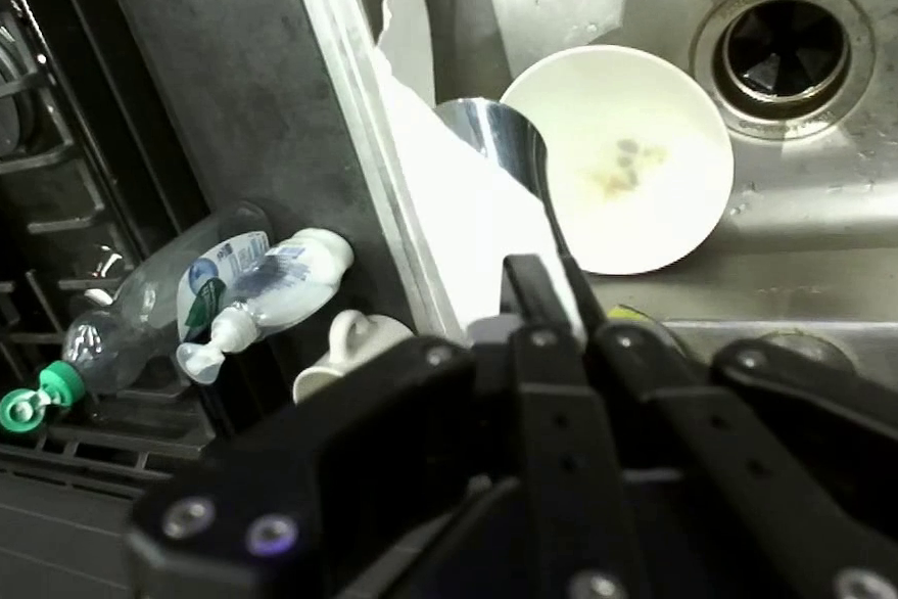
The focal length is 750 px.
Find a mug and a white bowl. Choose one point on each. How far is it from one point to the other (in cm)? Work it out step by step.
Mug: at (363, 334), depth ≈ 60.4 cm
White bowl: at (626, 120), depth ≈ 56.2 cm
Difference in the image plane ≈ 26.1 cm
Depth difference = 60.4 - 56.2 = 4.2 cm
Distance = √(difference in the image plane² + depth difference²) = √(26.1² + 4.2²) = 26.4 cm
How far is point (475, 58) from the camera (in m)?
0.623
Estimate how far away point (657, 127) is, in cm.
55.2
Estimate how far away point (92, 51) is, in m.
0.601
